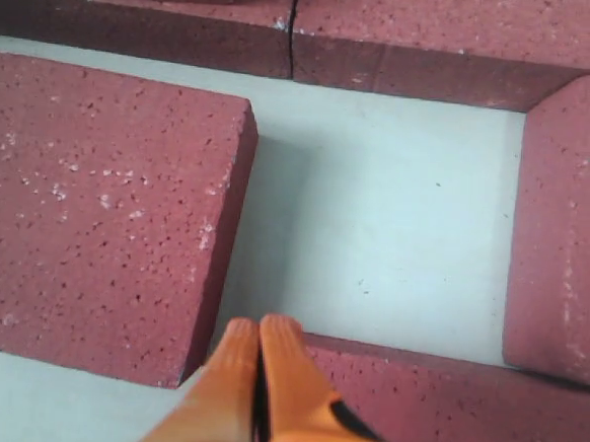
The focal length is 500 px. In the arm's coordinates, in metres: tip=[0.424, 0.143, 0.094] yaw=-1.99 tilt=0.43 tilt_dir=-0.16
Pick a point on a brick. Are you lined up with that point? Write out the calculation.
Brick: at (93, 185)
Spot straight below the gripper: (286, 305)
Gap right in the image: about -0.075 m
Gap up in the image: about 0.050 m
Image right, in the arm's axes = (cos(yaw), sin(yaw)) = (cos(-1.99), sin(-1.99)) = (-0.407, -0.913)
Image up, in the arm's axes = (-sin(yaw), cos(yaw)) = (0.913, -0.407)
Move = gap right * image right + gap up * image up = -0.075 * (-0.407, -0.913) + 0.050 * (0.913, -0.407) = (0.076, 0.048) m
Goal = tip + move = (0.424, 0.143) + (0.076, 0.048) = (0.500, 0.191) m
Distance to move = sqrt(0.076^2 + 0.048^2) = 0.090 m
Lined up (within 0.02 m)? 0.090 >= 0.02, so no
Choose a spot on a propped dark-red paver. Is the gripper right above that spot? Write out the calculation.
Propped dark-red paver: at (547, 291)
Spot straight below the gripper: (286, 305)
Gap right in the image: about 0.100 m
Gap up in the image: about 0.011 m
Image right, in the arm's axes = (cos(yaw), sin(yaw)) = (cos(-1.99), sin(-1.99)) = (-0.407, -0.913)
Image up, in the arm's axes = (-sin(yaw), cos(yaw)) = (0.913, -0.407)
Move = gap right * image right + gap up * image up = 0.100 * (-0.407, -0.913) + 0.011 * (0.913, -0.407) = (-0.031, -0.096) m
Goal = tip + move = (0.424, 0.143) + (-0.031, -0.096) = (0.393, 0.047) m
Distance to move = sqrt((-0.031)^2 + (-0.096)^2) = 0.101 m
Lined up (within 0.02 m)? 0.101 >= 0.02, so no
